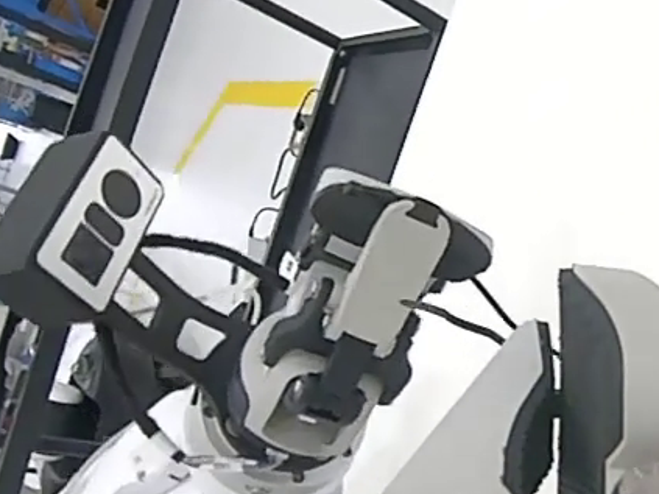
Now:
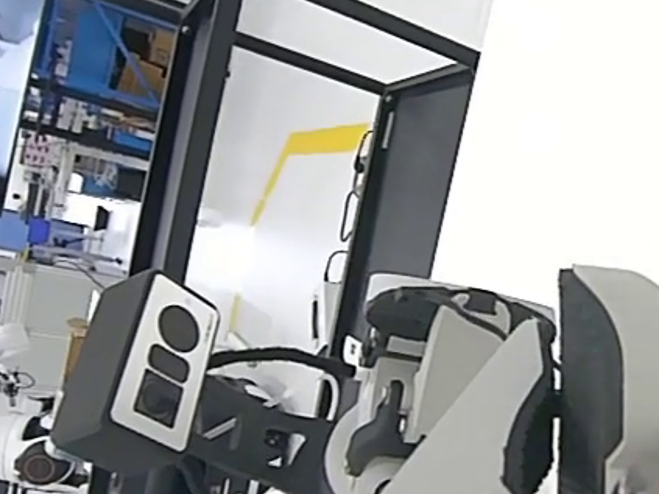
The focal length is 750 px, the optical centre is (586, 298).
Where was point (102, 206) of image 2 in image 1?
[12, 134]
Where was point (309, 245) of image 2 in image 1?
[235, 201]
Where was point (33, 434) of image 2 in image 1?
out of view
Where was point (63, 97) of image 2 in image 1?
out of view
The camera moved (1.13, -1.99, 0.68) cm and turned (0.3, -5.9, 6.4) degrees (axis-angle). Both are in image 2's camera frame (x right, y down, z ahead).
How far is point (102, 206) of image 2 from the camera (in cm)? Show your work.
In image 1: (12, 134)
Lens distortion: too large to triangulate
Estimated depth ≈ 419.2 cm
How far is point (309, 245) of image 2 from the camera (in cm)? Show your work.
In image 1: (235, 201)
Lens distortion: small
Without the rotation = (235, 201) rotated by (-0.3, 5.9, -6.4) degrees = (317, 243)
Disparity in x = 317 − 309 = 8 px, too small to triangulate
Estimated depth ≈ 290.3 cm
